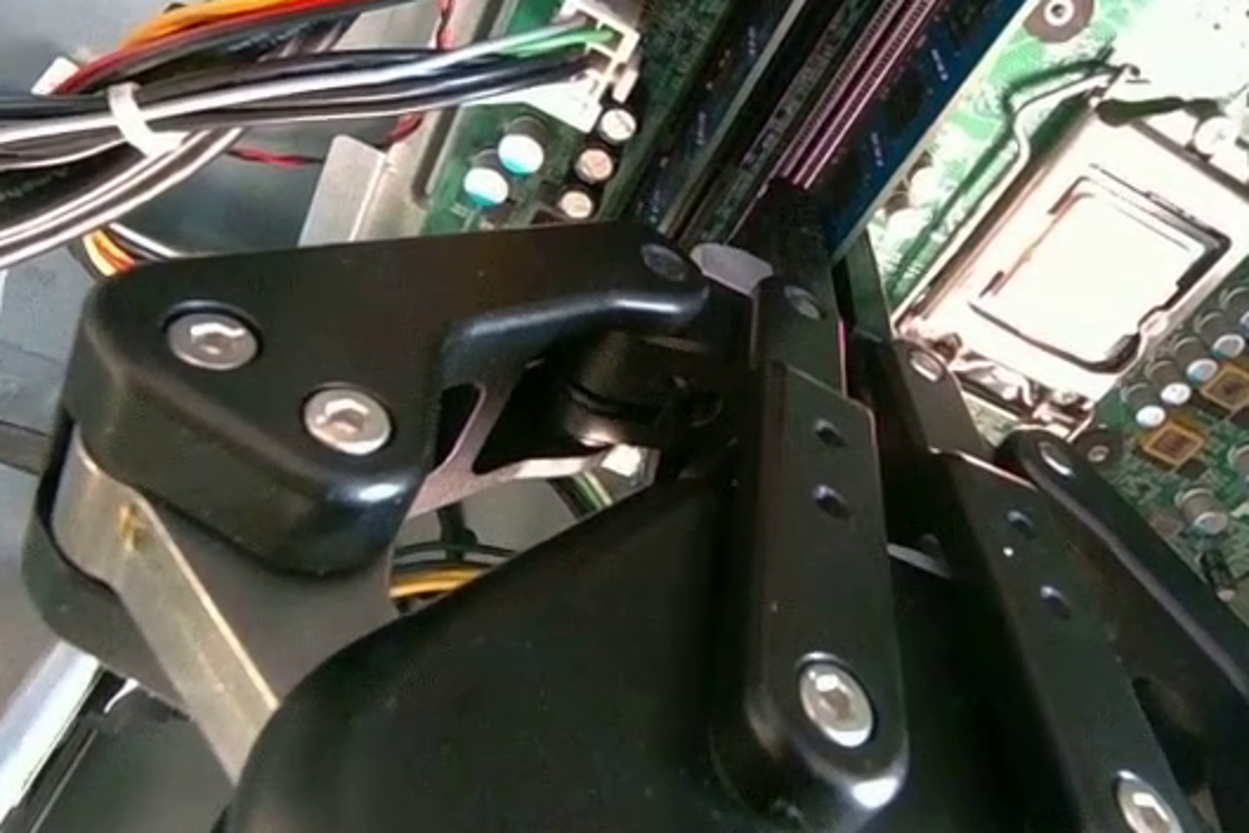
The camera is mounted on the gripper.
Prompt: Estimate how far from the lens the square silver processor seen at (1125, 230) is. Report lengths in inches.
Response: Approximately 6.9 in.

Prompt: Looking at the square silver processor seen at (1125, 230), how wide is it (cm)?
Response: Just about 5.5 cm.

